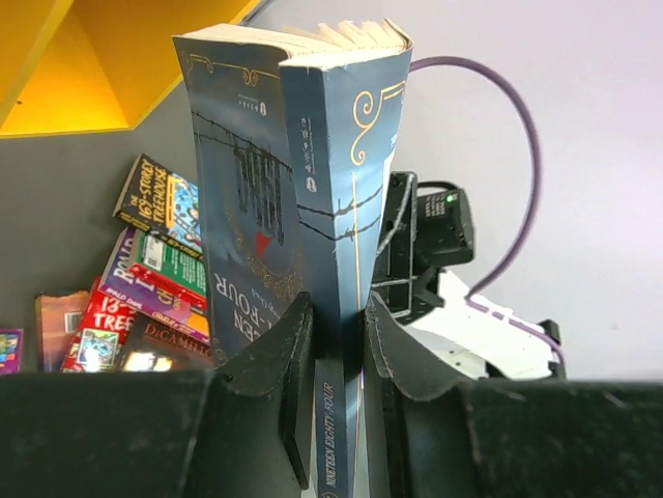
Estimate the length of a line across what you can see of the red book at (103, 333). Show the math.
Physical span ≈ 5.2 cm
Edge pixels: (80, 324), (124, 342)
Span in the image = sqrt((124 - 80)^2 + (342 - 324)^2) = 48 px
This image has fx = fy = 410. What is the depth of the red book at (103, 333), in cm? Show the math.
Depth = focal length * physical span / span in the image = 410 * 5.2 / 48 = 44.4 cm
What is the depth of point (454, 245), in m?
0.357
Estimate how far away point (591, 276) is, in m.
0.701
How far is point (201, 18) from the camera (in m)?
0.470
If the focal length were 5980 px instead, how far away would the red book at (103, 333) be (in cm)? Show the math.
Depth = focal length * physical span / span in the image = 5980 * 5.2 / 48 = 647.8 cm
